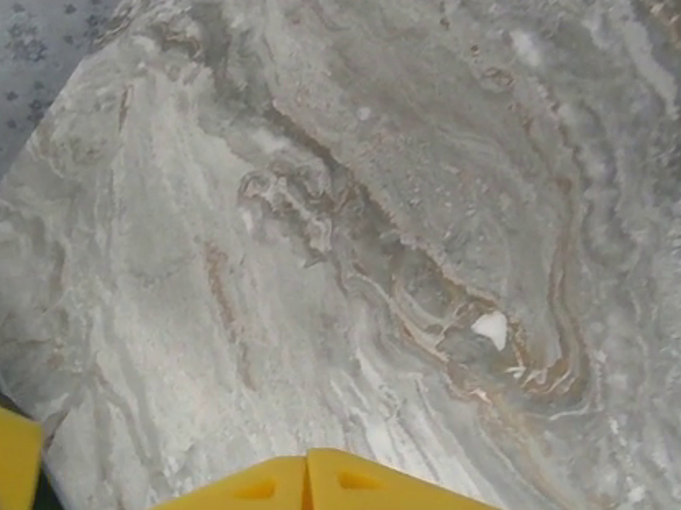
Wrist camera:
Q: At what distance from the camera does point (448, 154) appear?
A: about 412 mm
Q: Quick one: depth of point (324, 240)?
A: about 438 mm
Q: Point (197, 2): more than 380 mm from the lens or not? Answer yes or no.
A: yes
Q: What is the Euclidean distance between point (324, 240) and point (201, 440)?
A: about 161 mm
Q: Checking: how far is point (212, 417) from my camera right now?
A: about 439 mm
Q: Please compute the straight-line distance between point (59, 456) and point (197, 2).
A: about 418 mm
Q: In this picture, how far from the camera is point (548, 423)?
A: about 338 mm
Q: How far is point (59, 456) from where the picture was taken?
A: about 498 mm
